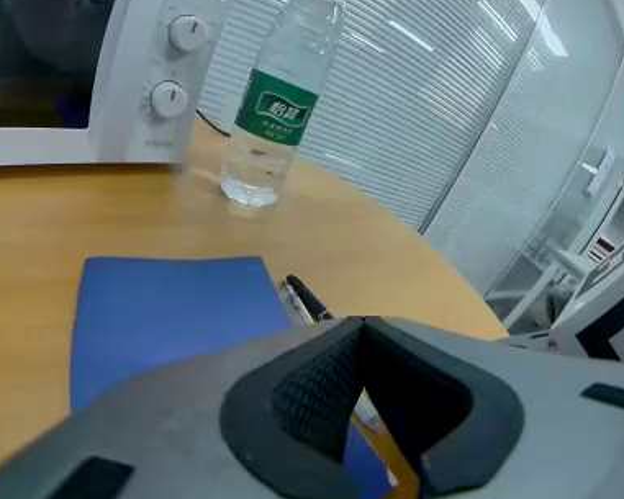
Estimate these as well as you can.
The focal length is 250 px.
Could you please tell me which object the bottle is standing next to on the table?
The bottle is standing next to the white microwave.
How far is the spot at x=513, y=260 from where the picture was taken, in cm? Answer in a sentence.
The picture puts the spot at x=513, y=260 at a depth of 149.4 cm.
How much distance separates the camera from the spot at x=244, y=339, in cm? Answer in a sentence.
In camera coordinates, the spot at x=244, y=339 has a depth of 17.8 cm.
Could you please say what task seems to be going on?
Possibly picking up a pen
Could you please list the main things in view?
Microwave, water bottle, blue folder or notebook, pens, table, window blinds, gripper
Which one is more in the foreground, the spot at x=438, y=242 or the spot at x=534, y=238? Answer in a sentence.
Between the spot at x=438, y=242 and the spot at x=534, y=238, the one closer to the camera is the spot at x=438, y=242.
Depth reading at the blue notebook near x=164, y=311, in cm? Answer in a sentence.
Measured from the camera, the blue notebook near x=164, y=311 is 16.9 cm away.
